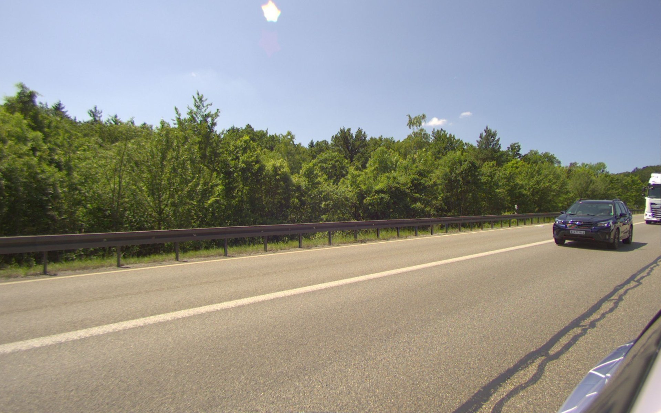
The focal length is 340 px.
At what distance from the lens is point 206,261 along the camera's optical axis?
8.43 m

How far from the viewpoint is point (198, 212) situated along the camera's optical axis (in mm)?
15544

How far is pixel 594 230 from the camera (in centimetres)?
1158

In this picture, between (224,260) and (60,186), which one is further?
(60,186)

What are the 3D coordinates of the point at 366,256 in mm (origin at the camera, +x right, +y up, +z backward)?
(1092, -1430, -9336)

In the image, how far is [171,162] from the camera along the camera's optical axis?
570 inches

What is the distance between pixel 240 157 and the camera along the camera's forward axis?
19.3 m

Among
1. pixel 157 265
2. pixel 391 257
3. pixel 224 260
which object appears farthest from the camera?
pixel 391 257

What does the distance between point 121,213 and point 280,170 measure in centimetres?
891

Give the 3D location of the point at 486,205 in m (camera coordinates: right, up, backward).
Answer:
(17.13, -0.31, -36.38)

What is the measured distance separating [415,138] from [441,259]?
28.7m

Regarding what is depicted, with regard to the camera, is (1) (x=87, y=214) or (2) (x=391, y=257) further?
(1) (x=87, y=214)

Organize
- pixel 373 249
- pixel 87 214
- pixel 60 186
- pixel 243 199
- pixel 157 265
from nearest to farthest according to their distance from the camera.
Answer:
pixel 157 265 → pixel 373 249 → pixel 60 186 → pixel 87 214 → pixel 243 199

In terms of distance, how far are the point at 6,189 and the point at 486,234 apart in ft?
65.6

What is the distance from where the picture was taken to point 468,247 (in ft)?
37.4

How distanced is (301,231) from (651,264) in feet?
30.8

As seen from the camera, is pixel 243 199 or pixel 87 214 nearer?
pixel 87 214

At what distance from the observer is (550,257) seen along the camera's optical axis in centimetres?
946

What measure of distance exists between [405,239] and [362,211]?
9.84 metres

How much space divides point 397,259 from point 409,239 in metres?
4.99

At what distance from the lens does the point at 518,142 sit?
79914 millimetres

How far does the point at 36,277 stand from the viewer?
22.6ft

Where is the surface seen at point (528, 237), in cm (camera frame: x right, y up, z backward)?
(880, -145, -1482)
